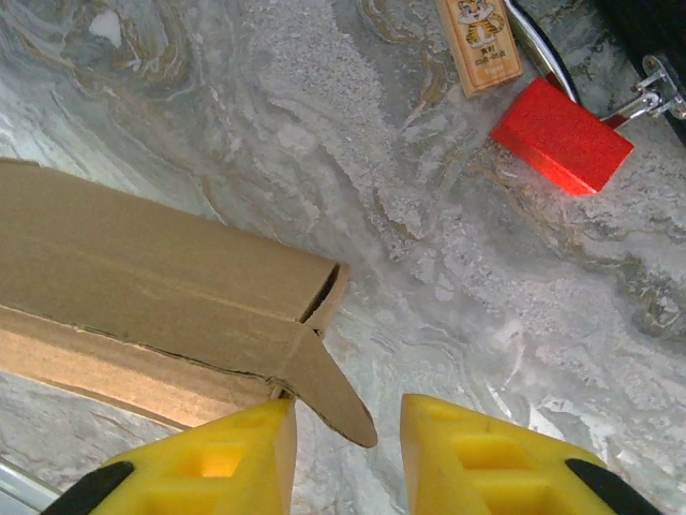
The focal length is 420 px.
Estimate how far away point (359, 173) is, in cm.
24.7
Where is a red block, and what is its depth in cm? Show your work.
Position in the image: (547, 129)
Endpoints: (512, 104), (611, 176)
Span in pixels = sqrt((611 - 512)^2 + (176 - 104)^2) = 122 px
Physical span ≈ 6.1 cm
Distance from the camera = focal length * physical span / span in pixels = 420 * 6.1 / 122 = 21.0 cm
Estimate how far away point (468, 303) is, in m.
0.250
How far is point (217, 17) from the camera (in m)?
0.244
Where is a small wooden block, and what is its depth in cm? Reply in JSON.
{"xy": [475, 24], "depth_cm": 21.9}
